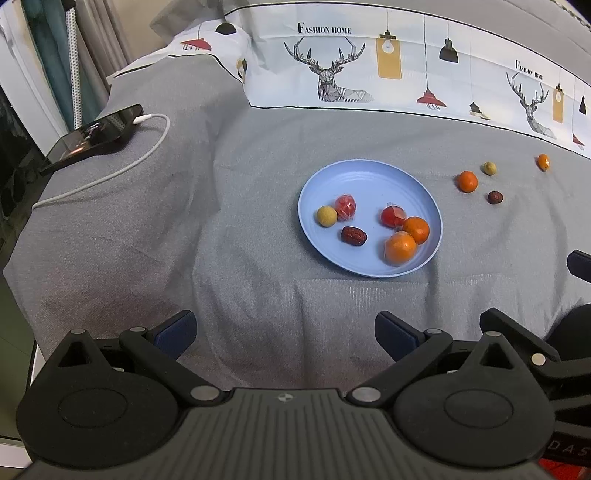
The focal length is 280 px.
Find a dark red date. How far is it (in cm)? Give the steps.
Position in the image: (354, 235)
Endpoints: (341, 232), (366, 239)
Apparent size = sqrt((366 - 341)^2 + (239 - 232)^2) = 26 px
Actual size ≈ 3.2 cm
Distance = focal length * actual size / apparent size = 280 * 3.2 / 26 = 34.5 cm
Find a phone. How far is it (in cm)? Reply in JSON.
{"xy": [94, 133], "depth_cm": 24.6}
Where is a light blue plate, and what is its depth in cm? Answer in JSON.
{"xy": [362, 177], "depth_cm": 39.4}
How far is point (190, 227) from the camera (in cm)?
32.2
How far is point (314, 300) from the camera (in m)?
0.298
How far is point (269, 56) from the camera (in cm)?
53.6
